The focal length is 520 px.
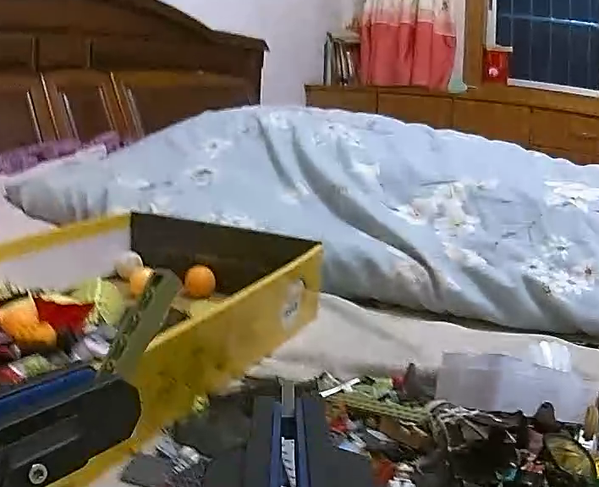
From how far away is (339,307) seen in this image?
2.112 feet

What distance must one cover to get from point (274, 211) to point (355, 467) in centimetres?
77.6

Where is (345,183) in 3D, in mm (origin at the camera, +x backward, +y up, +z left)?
(-871, 102, -78)

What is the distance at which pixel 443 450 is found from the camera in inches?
12.44

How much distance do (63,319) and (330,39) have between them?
8.770ft

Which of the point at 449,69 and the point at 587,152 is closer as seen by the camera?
the point at 587,152

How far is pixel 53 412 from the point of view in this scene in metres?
0.107

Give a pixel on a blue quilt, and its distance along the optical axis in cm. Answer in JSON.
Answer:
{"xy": [526, 232], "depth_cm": 68.2}

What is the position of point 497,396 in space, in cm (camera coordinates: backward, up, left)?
(-32.2, -10.2, -13.4)

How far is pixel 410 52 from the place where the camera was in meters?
2.483

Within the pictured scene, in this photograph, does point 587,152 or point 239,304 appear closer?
point 239,304

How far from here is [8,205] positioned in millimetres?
909

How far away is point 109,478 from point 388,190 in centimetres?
64.6

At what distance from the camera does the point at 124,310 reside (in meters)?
0.558

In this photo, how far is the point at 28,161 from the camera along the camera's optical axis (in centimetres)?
111.1

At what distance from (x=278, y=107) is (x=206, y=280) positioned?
0.636 metres

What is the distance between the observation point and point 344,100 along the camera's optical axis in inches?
104.88

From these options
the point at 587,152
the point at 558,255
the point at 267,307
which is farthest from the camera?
the point at 587,152
